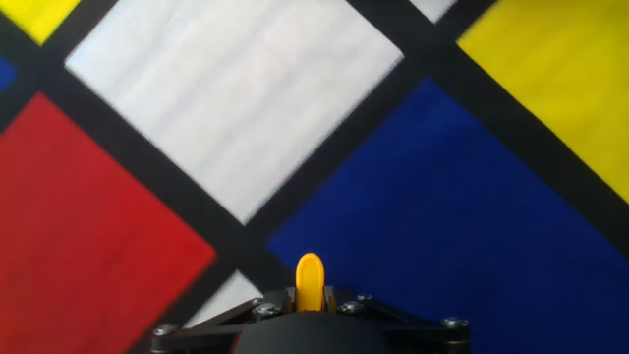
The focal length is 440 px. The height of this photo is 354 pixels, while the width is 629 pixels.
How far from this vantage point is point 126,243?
305 mm

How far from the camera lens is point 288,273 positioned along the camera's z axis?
0.300 meters

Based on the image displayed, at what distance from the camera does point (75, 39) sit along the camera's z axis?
29.9 centimetres

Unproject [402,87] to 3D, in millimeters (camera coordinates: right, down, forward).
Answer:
(56, -56, 290)

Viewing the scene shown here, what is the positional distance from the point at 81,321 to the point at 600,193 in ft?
1.176

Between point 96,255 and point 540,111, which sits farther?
point 96,255

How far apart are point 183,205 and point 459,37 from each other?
21.3 cm

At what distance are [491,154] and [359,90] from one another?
96 millimetres

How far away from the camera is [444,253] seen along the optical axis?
29.4 centimetres

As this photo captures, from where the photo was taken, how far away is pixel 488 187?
291mm

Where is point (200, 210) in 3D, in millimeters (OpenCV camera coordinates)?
(-80, 26, 301)

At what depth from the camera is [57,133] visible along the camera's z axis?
303 mm

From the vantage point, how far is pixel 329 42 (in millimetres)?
291

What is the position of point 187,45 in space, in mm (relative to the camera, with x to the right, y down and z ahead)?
(-87, -84, 296)

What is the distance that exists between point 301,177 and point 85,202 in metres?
0.148

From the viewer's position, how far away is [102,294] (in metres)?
0.308

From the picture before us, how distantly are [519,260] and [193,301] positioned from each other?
8.65 inches

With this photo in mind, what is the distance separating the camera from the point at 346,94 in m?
0.292

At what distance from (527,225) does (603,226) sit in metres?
0.048
